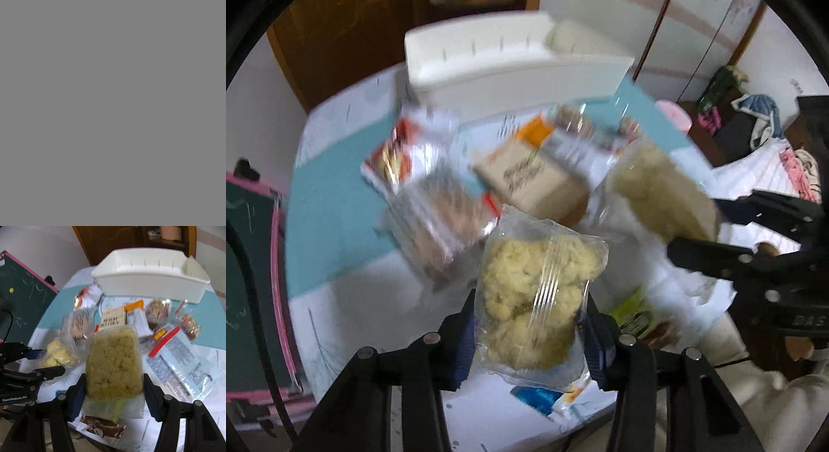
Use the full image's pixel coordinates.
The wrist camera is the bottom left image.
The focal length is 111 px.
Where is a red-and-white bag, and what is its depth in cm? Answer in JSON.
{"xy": [86, 296], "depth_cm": 27.4}
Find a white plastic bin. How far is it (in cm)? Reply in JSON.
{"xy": [150, 275], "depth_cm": 20.3}
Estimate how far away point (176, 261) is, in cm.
29.0
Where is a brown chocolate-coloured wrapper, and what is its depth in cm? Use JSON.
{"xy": [103, 428], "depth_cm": 14.0}
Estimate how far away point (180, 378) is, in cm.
14.9
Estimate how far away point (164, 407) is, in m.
0.06
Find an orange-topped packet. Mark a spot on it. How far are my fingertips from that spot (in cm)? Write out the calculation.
Where the fingertips would meet: pixel (115, 377), depth ≈ 12.9 cm
Orange-topped packet: pixel (135, 307), depth ≈ 23.0 cm
Ahead = object depth - fingertip depth = 23.0 - 12.9 = 10.1 cm
Right of the fingertips ≈ 4.4 cm
Down from the fingertips ≈ -12.3 cm
Straight-line distance = √(ahead² + right² + down²) = √(10.1² + 4.4² + (-12.3)²) = 16.5 cm
